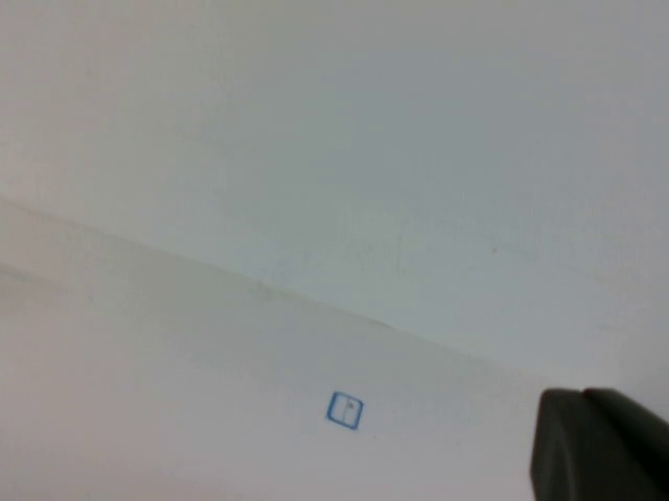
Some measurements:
[request] Who is nearer to the camera, the spot at 518,98 or the spot at 290,279? Reply in plain English.
[reply] The spot at 518,98 is closer.
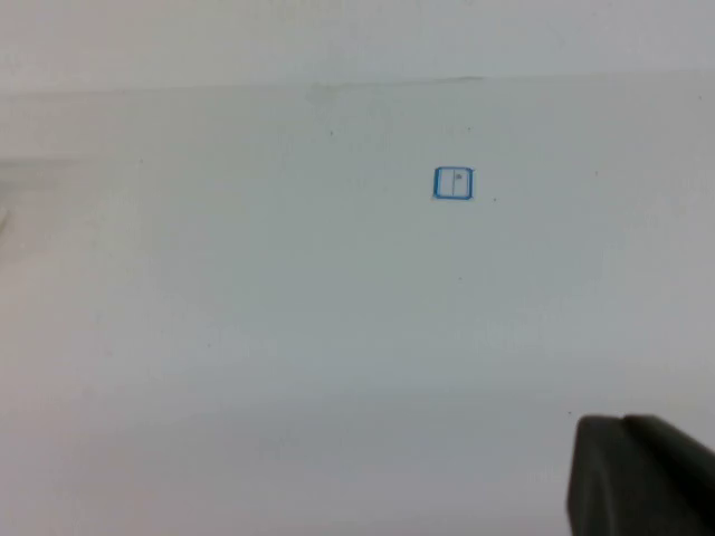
[request] Who is nearer to the camera, the spot at 543,47 or the spot at 464,422? Reply in plain English.
[reply] The spot at 464,422 is closer.
